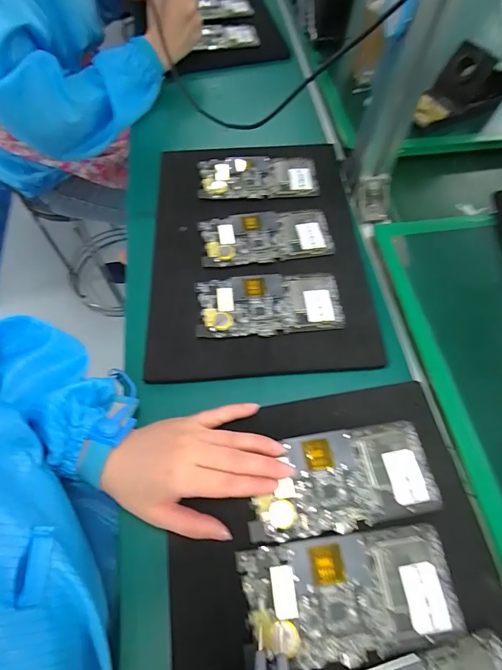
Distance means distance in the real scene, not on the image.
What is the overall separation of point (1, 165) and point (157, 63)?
0.367 meters

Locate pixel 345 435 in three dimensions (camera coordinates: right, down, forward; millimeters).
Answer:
(83, 88, 307)

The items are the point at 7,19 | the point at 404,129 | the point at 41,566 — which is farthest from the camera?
the point at 7,19

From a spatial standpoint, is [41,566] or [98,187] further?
[98,187]

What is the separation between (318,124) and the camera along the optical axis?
0.522 meters

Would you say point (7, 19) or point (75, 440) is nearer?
point (75, 440)

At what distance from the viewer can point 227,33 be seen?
614mm

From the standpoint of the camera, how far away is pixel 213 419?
1.002 ft

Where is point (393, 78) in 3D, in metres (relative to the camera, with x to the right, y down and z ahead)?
(0.139, -0.250, 0.343)

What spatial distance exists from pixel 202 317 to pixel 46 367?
15.7 centimetres

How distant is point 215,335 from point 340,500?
0.627 ft

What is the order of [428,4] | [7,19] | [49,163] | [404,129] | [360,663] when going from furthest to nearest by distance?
[49,163] > [7,19] > [404,129] > [428,4] > [360,663]

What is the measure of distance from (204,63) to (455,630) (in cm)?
78.2

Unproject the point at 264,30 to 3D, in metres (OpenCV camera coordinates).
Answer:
(0.023, -0.524, 0.606)

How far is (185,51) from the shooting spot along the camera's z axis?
0.562 meters

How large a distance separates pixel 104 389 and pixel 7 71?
1.467ft

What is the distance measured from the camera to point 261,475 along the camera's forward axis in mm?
276

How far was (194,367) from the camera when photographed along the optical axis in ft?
1.166

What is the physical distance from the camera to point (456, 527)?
0.923 ft

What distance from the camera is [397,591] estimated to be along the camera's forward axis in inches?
10.15

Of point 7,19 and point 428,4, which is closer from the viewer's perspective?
point 428,4

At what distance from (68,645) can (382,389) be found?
29.9 centimetres

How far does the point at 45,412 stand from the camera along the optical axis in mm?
276
